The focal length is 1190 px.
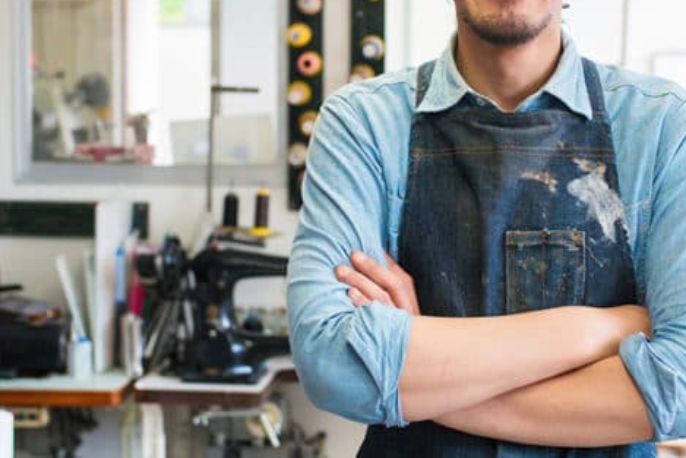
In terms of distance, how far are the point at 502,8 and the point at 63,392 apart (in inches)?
115

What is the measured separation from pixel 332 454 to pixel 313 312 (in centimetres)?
323

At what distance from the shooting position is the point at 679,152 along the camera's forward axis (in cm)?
134

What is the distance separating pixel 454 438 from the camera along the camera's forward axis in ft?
4.41

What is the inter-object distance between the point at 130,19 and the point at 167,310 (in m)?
1.12

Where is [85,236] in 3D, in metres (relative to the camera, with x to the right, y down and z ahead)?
(-0.96, 0.03, 4.47)

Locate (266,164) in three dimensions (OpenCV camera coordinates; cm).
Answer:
(-28, -24, 439)

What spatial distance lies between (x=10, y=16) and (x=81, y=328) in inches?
47.2

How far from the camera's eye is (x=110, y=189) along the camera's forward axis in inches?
176

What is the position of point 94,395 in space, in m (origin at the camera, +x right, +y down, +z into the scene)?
(-0.81, 0.54, 3.93)

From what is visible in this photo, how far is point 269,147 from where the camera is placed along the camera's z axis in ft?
14.4

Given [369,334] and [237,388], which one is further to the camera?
[237,388]

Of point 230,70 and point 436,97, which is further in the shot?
point 230,70

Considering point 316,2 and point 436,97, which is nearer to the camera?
point 436,97

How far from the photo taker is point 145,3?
14.5 feet

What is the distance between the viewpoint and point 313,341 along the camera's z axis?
1299 mm

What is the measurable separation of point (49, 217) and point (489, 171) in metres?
3.33

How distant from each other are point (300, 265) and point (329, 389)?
15 cm

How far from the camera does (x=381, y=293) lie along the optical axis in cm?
135

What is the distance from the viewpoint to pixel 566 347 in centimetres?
131

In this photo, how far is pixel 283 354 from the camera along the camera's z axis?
4.06 meters
